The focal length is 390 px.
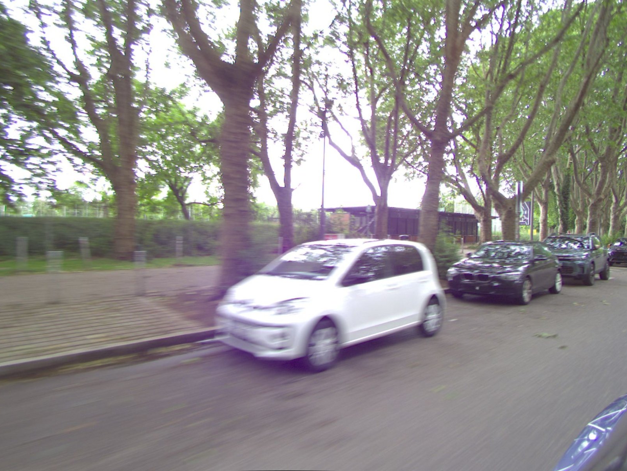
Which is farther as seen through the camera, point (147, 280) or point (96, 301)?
point (147, 280)

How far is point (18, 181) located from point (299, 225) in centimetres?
2073

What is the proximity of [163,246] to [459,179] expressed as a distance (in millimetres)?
23308

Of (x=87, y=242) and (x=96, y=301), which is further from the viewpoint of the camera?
(x=87, y=242)

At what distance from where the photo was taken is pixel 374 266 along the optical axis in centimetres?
598

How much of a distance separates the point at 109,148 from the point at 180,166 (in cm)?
829

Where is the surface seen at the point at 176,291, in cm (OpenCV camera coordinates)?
(-302, 118, 838)

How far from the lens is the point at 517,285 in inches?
350

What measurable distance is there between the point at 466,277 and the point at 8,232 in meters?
15.0

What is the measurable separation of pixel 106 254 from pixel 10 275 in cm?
365

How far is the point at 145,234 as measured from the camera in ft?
46.9

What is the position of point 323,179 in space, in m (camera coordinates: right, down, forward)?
(0.46, -2.67, 19.41)

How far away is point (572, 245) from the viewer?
15756 mm

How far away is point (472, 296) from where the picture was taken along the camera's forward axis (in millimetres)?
9961

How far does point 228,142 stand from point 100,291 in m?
4.06

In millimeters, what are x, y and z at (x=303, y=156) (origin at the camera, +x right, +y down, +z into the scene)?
(-793, -5919, 30011)

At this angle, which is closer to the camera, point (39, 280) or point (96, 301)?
point (96, 301)

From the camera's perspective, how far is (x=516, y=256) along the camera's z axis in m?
10.2

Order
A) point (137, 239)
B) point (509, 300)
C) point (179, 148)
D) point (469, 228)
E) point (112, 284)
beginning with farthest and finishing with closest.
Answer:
point (469, 228)
point (179, 148)
point (137, 239)
point (509, 300)
point (112, 284)

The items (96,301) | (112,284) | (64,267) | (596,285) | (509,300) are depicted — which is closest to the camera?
(96,301)

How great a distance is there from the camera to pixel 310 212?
20.3 metres

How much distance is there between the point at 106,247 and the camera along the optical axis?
14165 mm

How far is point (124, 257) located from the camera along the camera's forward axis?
41.5 ft
